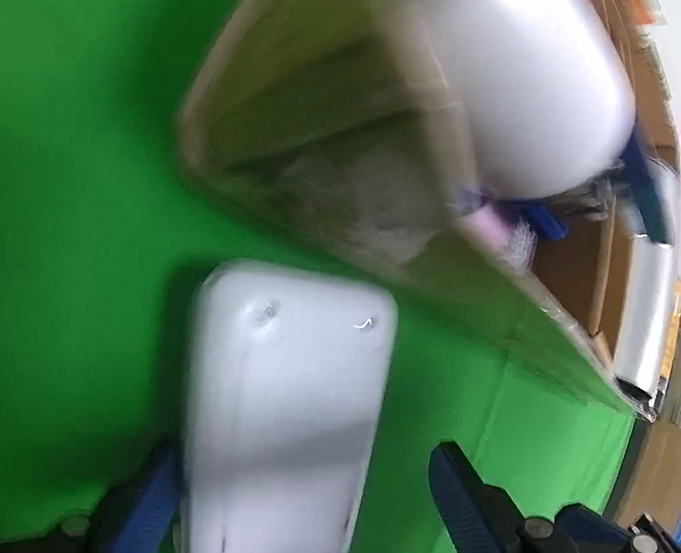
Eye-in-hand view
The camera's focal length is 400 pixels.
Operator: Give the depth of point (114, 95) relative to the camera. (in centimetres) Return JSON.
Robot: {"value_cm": 9.0}
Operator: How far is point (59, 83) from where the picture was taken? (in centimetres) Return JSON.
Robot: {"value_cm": 8.0}
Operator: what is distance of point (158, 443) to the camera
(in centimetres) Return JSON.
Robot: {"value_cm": 9.5}
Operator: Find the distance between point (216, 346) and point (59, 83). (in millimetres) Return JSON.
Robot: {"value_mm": 85}
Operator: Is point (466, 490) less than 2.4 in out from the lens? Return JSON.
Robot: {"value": false}
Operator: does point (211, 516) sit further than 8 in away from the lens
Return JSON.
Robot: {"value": false}
